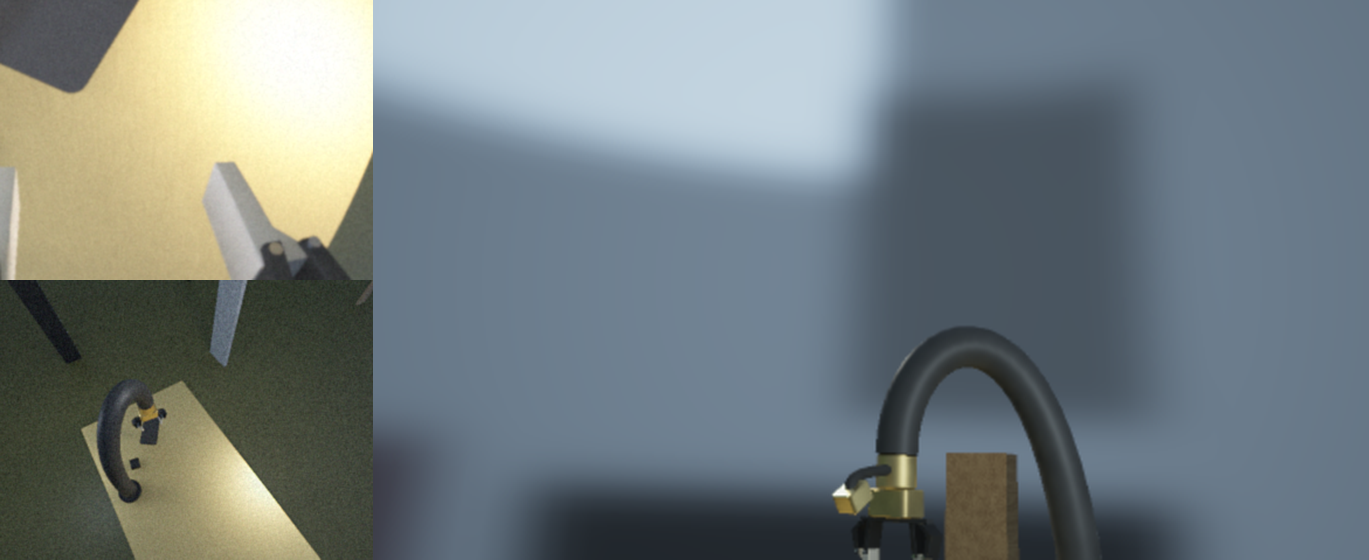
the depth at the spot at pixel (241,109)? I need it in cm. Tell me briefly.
Somewhere near 30.0 centimetres.
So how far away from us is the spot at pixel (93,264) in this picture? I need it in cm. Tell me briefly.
It's roughly 37.6 centimetres from the lens.
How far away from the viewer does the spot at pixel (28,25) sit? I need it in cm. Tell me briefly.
The depth is 20.5 centimetres.
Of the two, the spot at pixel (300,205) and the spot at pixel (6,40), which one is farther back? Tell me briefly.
Looks like the spot at pixel (300,205).
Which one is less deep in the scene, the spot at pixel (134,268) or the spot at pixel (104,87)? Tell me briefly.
The spot at pixel (104,87) is the nearer one.
